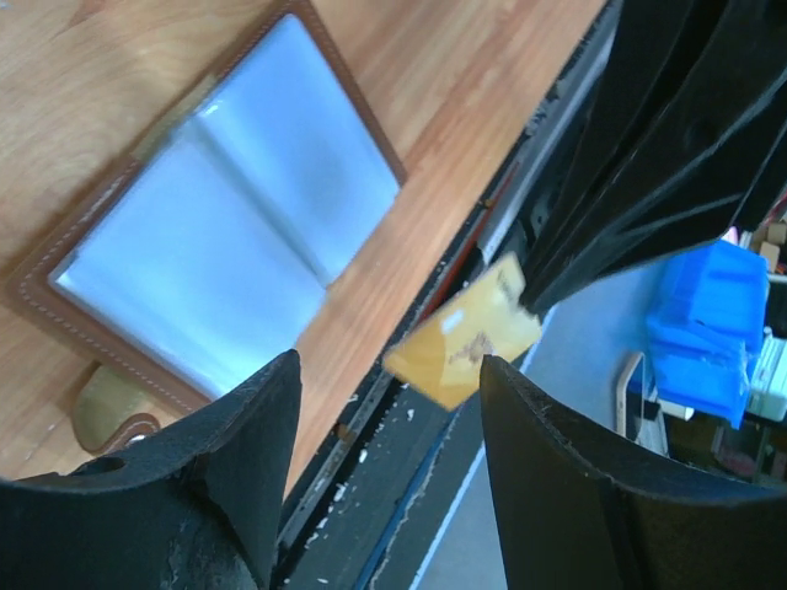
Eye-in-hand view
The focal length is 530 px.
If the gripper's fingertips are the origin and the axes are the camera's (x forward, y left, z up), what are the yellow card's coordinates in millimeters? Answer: (31, -31, 9)
